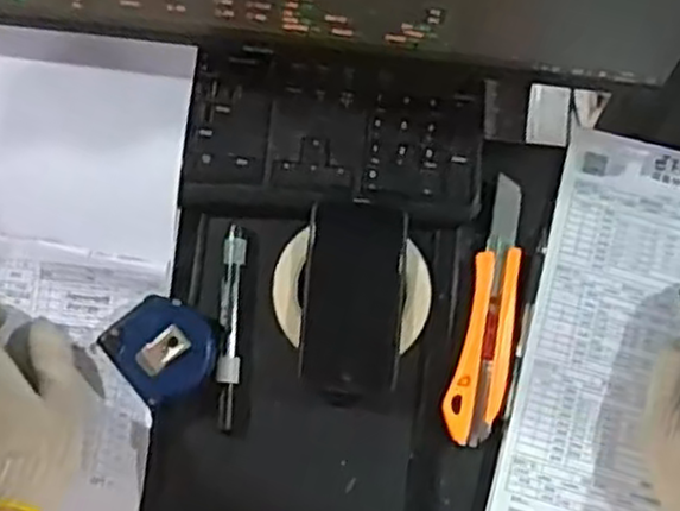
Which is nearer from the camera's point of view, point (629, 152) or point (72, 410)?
point (72, 410)

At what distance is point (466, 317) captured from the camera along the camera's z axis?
1.983 feet

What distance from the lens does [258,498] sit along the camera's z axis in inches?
23.29

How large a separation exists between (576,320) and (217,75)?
12.06 inches

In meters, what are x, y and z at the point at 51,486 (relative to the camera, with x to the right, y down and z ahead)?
(-0.186, 0.149, 0.554)

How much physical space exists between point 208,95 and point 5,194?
0.524ft

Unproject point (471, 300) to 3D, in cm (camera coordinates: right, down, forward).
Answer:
(9.1, 3.1, 60.6)

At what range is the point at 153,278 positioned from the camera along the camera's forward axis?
0.594 m

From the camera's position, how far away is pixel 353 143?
2.022 ft

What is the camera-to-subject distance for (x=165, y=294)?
23.48 inches

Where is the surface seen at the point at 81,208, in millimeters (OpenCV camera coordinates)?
(-183, -33, 606)

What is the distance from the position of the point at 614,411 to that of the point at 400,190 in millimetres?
207

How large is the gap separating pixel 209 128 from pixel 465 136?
0.182 m

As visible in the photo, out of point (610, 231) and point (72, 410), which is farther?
point (610, 231)

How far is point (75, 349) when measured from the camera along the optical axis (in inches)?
23.38

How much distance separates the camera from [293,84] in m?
0.628

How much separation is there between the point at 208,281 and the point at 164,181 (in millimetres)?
76

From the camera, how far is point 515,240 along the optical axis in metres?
0.615

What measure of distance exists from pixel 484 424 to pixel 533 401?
0.037 meters

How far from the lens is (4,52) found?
0.615m
